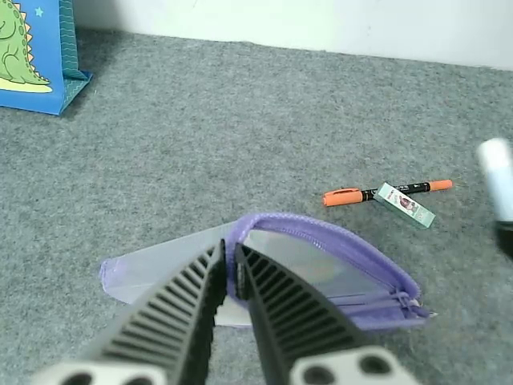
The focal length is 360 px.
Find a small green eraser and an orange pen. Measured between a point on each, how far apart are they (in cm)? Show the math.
Small green eraser: at (387, 196), depth ≈ 32.2 cm
Orange pen: at (345, 196), depth ≈ 31.9 cm
Difference in the image plane ≈ 3.8 cm
Depth difference = 32.2 - 31.9 = 0.3 cm
Straight-line distance = √(difference in the image plane² + depth difference²) = √(3.8² + 0.3²) = 3.8 cm
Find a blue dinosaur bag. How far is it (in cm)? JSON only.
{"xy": [42, 79], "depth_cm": 32.5}
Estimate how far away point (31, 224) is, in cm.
30.0
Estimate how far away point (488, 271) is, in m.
0.326
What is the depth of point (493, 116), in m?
0.363
